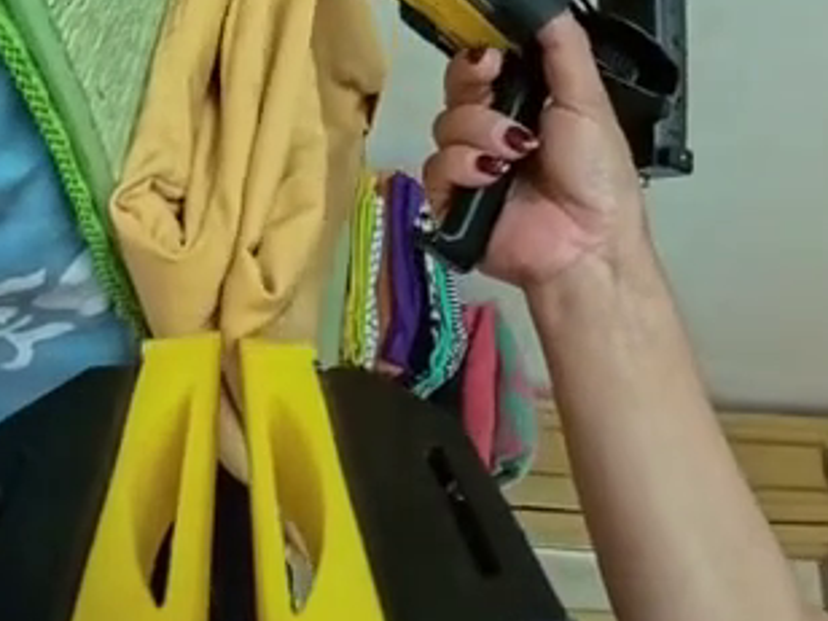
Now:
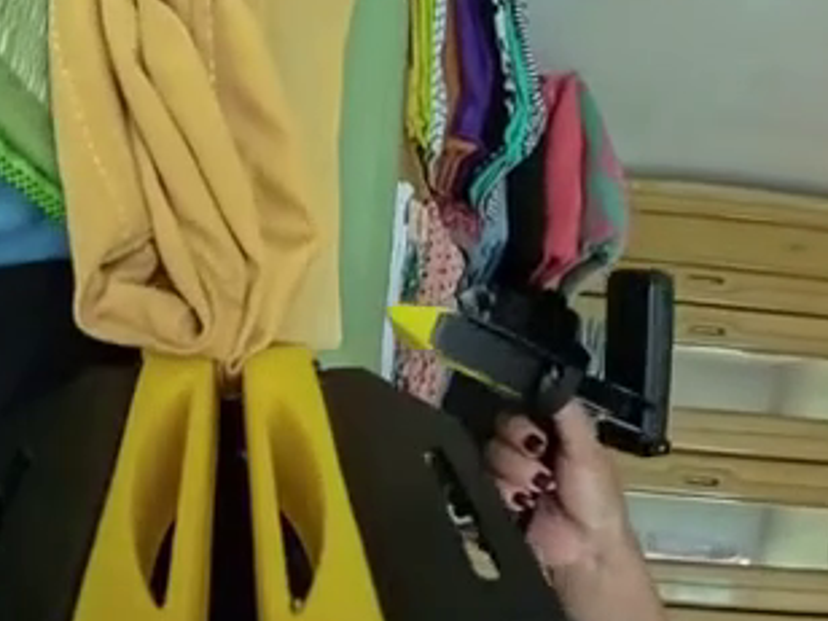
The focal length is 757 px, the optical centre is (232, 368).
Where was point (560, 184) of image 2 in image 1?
[478, 398]
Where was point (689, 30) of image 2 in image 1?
hidden
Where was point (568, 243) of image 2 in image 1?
[483, 457]
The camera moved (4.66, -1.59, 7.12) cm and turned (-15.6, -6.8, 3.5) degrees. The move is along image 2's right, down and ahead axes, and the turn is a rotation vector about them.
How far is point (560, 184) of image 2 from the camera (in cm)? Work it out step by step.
Match in image 1: (478, 398)
Lens distortion: too large to triangulate
Depth by eye ≈ 111.3 cm
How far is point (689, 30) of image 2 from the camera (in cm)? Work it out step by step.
Match in image 1: hidden, so can't triangulate
Depth by eye ≈ 101.5 cm
